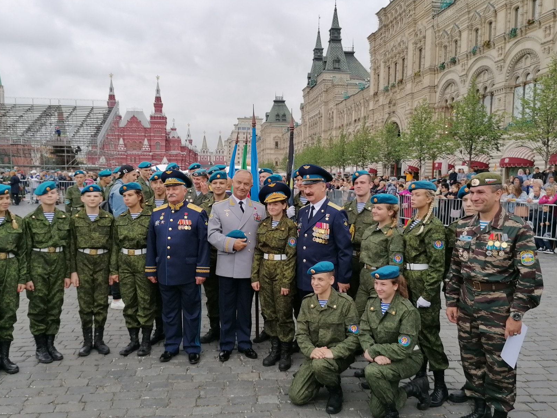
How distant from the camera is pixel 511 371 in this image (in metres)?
3.66

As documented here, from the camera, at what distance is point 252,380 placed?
478 cm

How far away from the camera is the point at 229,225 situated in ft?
18.4

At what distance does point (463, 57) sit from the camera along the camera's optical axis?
103 ft

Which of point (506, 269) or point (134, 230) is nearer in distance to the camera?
point (506, 269)

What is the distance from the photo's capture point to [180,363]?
524 centimetres

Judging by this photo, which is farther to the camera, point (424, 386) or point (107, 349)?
point (107, 349)

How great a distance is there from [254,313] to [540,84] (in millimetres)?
21544

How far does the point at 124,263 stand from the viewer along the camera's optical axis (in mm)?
5590

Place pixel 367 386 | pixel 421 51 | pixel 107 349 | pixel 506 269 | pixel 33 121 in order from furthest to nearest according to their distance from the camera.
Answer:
pixel 33 121, pixel 421 51, pixel 107 349, pixel 367 386, pixel 506 269

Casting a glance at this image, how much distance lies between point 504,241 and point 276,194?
243 centimetres

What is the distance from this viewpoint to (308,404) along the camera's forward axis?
4.27 metres

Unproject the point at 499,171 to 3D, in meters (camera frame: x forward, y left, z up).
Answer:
(28.26, -13.41, 2.24)

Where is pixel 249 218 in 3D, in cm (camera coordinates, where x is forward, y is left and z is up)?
(562, 36, -11)

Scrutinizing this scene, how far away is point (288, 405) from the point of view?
4227 mm

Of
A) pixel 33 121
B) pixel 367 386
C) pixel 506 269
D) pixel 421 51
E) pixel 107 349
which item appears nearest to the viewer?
pixel 506 269

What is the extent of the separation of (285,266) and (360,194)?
1454mm

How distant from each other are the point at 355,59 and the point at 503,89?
2136 inches

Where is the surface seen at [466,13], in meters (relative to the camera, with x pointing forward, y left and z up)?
(31.33, -12.52, 12.98)

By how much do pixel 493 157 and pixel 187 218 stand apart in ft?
86.0

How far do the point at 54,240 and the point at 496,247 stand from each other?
462cm

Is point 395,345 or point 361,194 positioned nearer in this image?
point 395,345

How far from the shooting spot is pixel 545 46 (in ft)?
78.1
